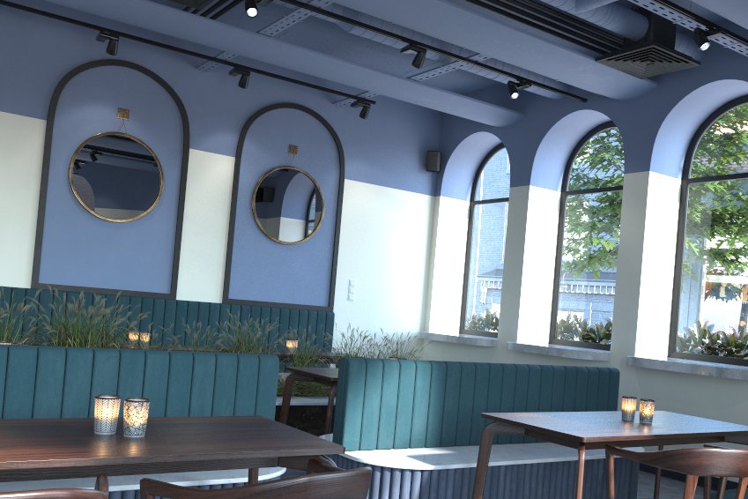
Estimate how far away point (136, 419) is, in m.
2.47
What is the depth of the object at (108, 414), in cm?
252.0
